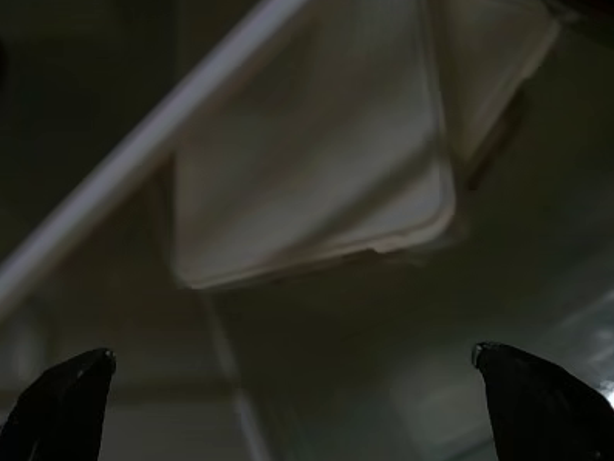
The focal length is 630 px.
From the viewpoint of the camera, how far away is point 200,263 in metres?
0.353

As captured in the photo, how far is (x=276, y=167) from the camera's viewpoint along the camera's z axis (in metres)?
0.352

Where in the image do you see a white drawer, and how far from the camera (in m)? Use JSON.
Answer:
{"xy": [311, 155], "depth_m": 0.345}

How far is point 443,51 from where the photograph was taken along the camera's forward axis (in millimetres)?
348

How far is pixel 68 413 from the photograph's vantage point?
84 millimetres

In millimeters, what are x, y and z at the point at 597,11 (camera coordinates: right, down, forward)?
(144, -109, 330)

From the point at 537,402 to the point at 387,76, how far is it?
272 millimetres

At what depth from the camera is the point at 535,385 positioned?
0.316ft

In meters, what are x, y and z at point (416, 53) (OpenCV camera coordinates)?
(0.057, -0.093, 0.339)

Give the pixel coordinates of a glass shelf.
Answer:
[520,313]

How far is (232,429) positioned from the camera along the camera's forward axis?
38.3 centimetres

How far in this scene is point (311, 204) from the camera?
1.096 feet

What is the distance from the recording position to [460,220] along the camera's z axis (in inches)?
12.28

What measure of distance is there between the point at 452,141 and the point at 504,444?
0.789ft
